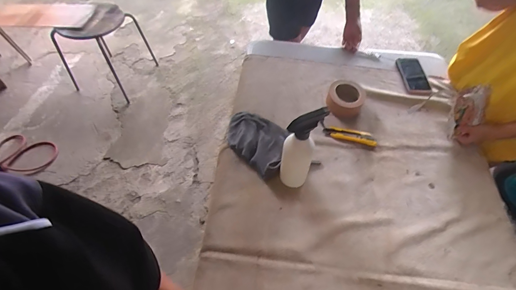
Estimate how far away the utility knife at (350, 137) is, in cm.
80.6
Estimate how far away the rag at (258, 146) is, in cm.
79.2
